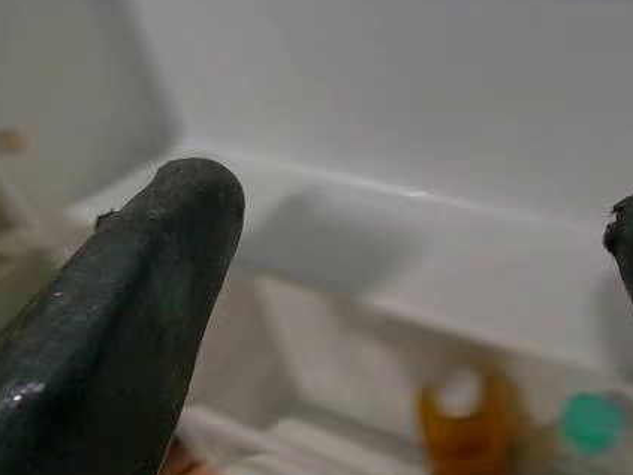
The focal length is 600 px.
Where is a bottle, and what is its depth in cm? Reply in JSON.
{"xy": [466, 409], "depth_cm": 36.1}
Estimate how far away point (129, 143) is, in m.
0.300
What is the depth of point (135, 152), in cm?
30.3
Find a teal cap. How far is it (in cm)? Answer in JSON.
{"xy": [591, 420], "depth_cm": 29.9}
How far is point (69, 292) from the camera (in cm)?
6.2
